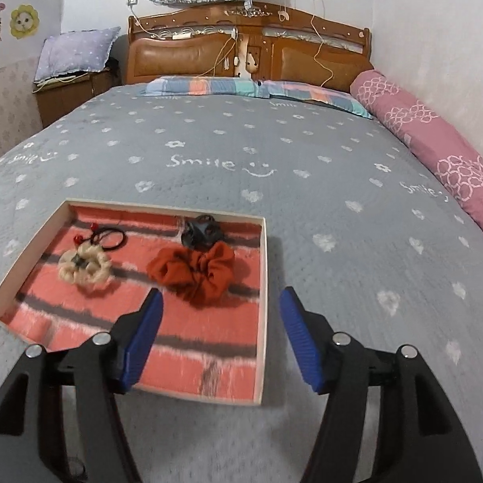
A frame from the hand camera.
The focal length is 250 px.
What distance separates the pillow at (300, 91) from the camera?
About 117.7 centimetres

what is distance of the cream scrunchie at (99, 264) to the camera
About 28.5 centimetres

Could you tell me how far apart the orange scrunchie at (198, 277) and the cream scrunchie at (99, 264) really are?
About 13.4 centimetres

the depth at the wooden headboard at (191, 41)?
About 133.7 centimetres

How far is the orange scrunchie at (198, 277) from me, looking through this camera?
About 26.0 centimetres

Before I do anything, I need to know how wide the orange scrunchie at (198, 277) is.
About 8.5 centimetres

